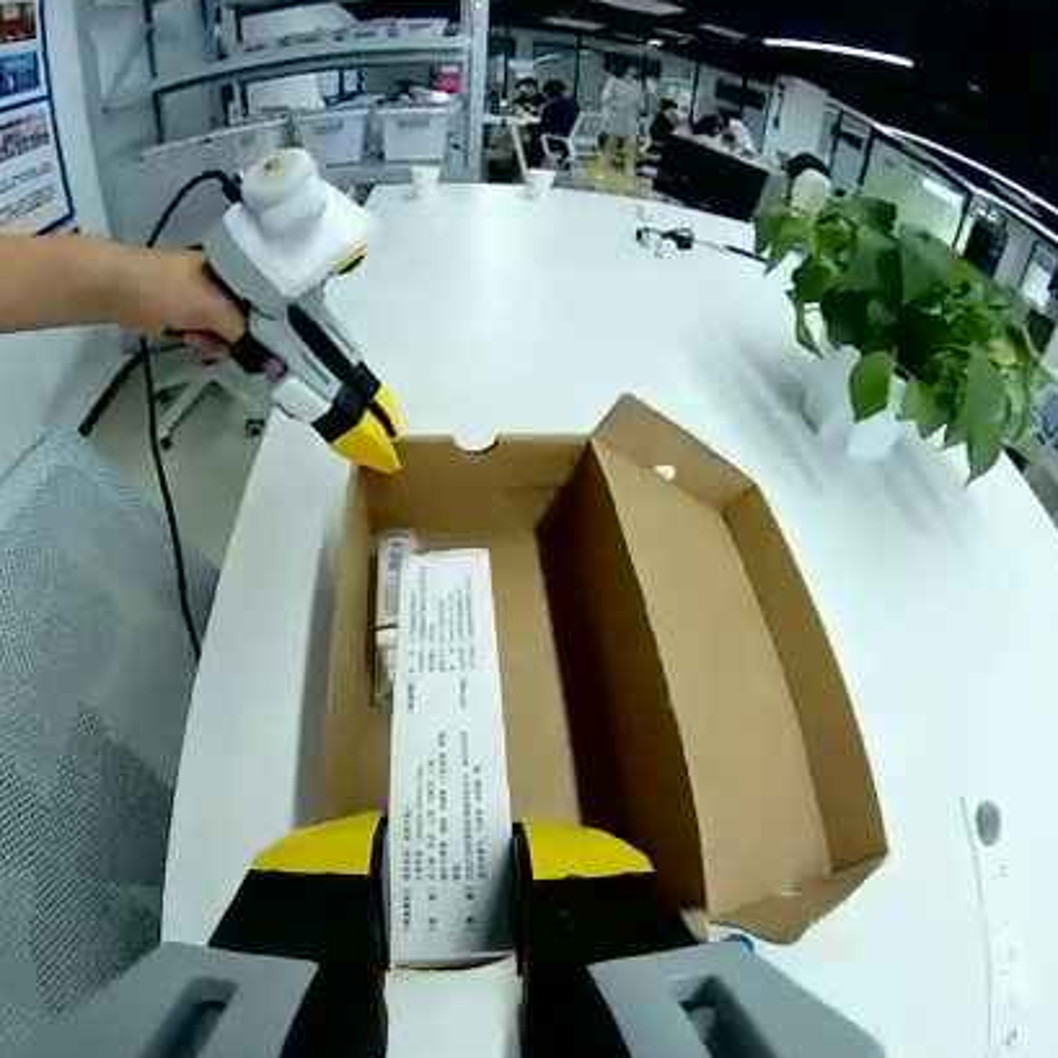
is the long white labelled packet thinner than 3.8 centimeters across
Yes or no?

yes

What is the distance between the long white labelled packet at pixel column 451, row 746 and the shoe box at pixel column 658, row 671, measured point to point? Measure in centimeters.

15.8 centimeters

closer one? the long white labelled packet / the shoe box

the long white labelled packet

